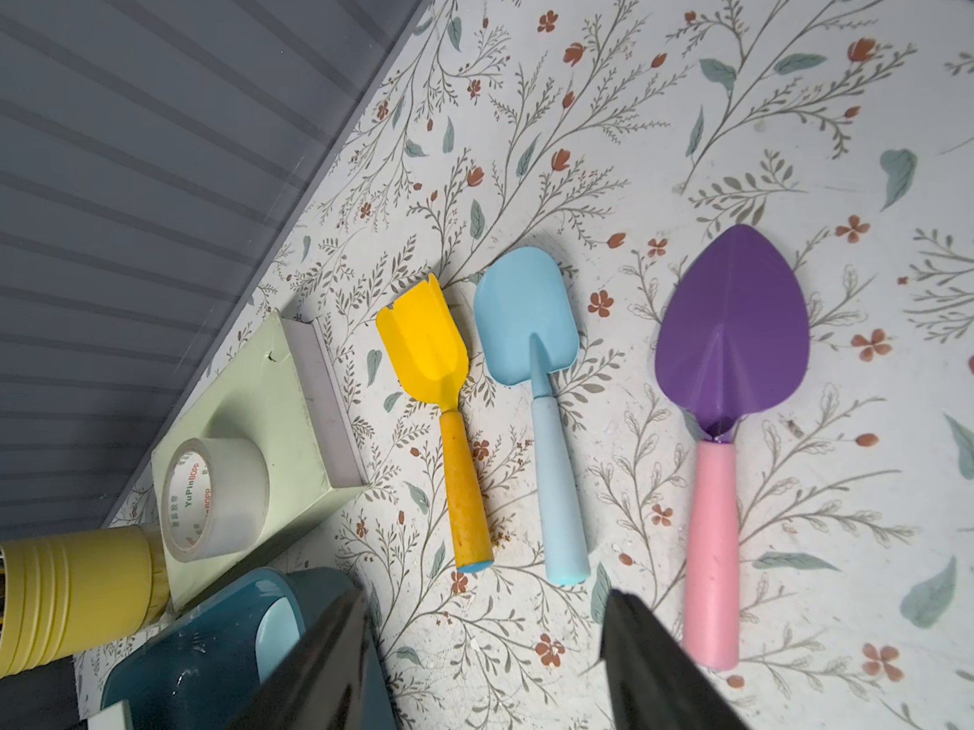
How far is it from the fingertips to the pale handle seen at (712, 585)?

around 16.6 cm

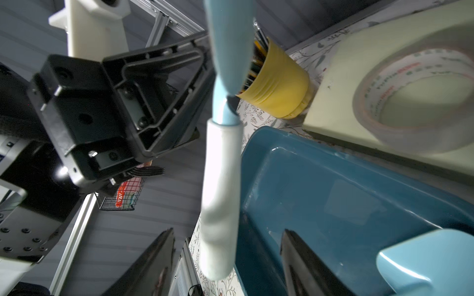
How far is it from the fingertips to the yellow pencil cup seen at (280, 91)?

around 27.3 cm

